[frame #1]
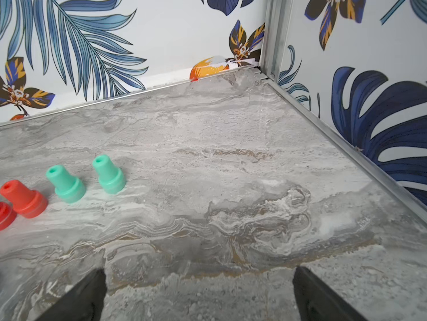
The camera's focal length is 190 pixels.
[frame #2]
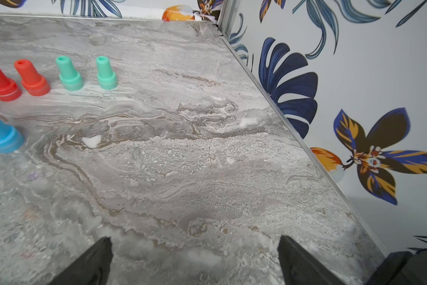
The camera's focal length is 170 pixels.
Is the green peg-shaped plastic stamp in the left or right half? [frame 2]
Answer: left
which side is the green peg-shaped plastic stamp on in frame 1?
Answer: left
